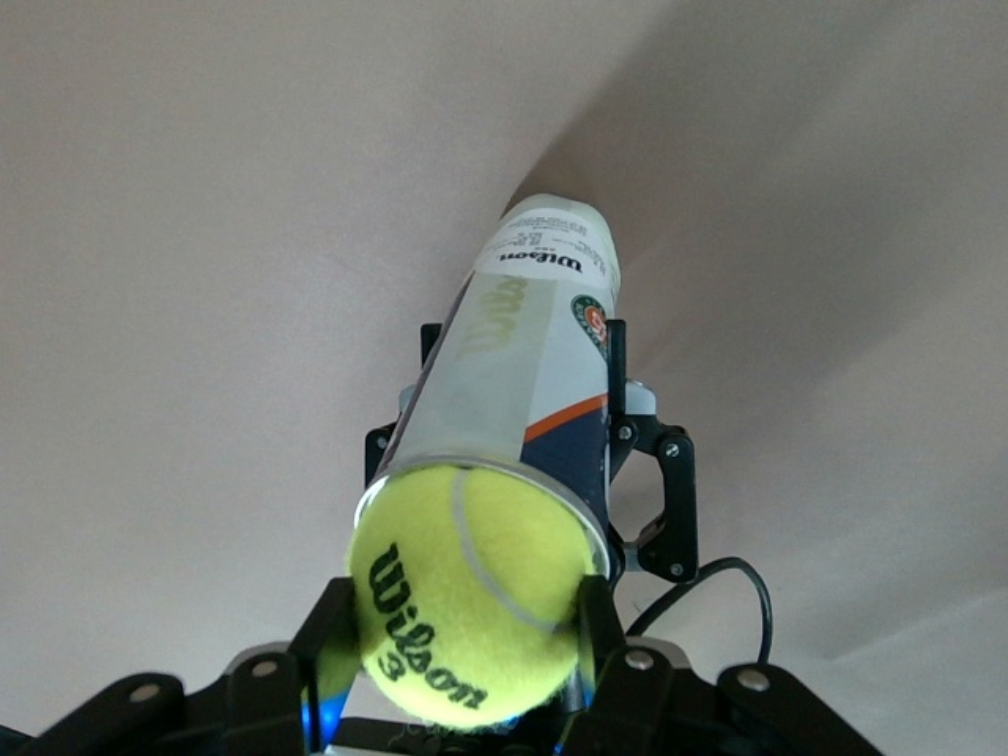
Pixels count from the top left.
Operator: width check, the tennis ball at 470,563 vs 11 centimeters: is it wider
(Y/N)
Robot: N
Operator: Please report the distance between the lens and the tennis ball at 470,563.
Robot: 13.2 centimeters
